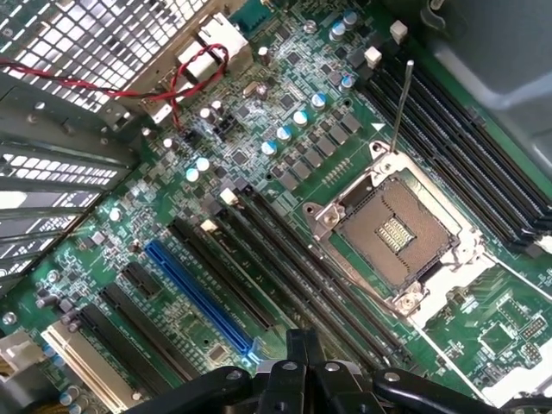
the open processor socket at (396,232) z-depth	21.1 cm.
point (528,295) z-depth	20.9 cm.
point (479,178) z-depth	20.4 cm.
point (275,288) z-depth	21.3 cm.
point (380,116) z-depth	21.0 cm.
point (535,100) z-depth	17.3 cm.
